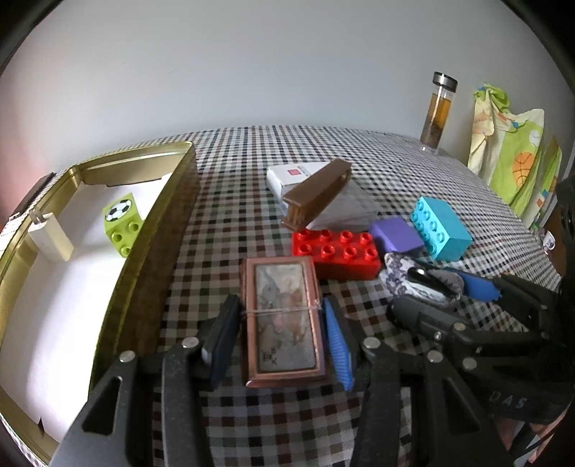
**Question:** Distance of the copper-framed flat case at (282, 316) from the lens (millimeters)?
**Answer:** 106 mm or so.

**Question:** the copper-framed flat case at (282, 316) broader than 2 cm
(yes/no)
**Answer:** yes

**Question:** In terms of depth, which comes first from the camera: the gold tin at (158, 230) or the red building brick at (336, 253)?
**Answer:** The gold tin is nearer the lens.

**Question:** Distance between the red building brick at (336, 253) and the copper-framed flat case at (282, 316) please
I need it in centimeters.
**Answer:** approx 6.0 cm

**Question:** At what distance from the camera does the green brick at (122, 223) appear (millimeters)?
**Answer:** 129 mm or so.

